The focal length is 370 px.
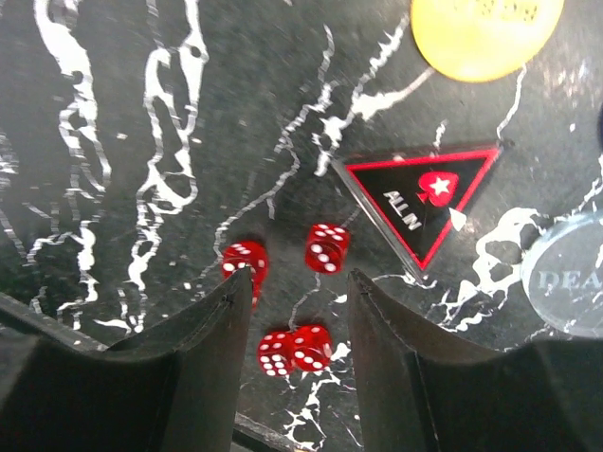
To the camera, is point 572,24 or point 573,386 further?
point 572,24

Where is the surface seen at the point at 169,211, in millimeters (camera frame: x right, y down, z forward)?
(-68, -7, 192)

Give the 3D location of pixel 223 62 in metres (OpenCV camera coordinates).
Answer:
(-0.033, -0.069, 0.156)

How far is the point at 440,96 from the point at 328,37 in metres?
0.049

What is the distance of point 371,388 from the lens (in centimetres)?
9.7

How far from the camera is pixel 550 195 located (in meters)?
0.149

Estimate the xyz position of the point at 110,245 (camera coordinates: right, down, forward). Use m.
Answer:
(-0.108, 0.011, 0.210)

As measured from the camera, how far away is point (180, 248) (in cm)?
20.0

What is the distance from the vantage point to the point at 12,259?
232 mm

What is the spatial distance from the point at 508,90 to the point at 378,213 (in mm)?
67

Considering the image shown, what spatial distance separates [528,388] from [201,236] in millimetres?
175

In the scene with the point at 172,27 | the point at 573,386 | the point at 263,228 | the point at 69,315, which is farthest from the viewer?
the point at 69,315

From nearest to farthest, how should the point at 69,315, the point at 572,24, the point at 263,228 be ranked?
the point at 572,24 → the point at 263,228 → the point at 69,315

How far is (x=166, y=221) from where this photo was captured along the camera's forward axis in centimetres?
19.5

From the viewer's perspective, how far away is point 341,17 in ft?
0.458

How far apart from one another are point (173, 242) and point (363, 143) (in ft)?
0.368

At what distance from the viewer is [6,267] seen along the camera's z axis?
0.236m

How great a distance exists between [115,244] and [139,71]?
9.6 cm

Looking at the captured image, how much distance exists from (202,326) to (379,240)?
0.106 meters

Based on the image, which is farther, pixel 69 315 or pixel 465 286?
pixel 69 315

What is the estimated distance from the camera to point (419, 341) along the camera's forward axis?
7.8 cm

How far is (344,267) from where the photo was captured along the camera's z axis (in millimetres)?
183

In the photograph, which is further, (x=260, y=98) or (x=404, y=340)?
(x=260, y=98)
